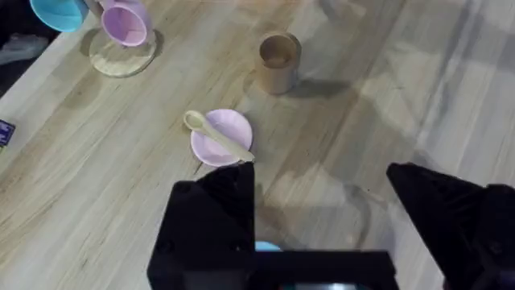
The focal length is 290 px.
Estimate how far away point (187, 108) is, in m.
0.404
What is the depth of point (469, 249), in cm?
10.6
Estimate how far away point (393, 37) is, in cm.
42.2
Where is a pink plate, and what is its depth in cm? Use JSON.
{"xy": [232, 125], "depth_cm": 38.5}
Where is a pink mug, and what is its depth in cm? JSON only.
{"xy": [127, 22], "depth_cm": 38.1}
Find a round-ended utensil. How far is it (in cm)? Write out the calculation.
Pixel: (215, 134)
Edge pixels: (184, 114), (254, 158)
Span in the image = √((254 − 184)² + (158 − 114)²) = 83 px
Physical span ≈ 11.1 cm
Distance = focal length × physical span ÷ span in the image = 290 × 11.1 ÷ 83 = 38.8 cm
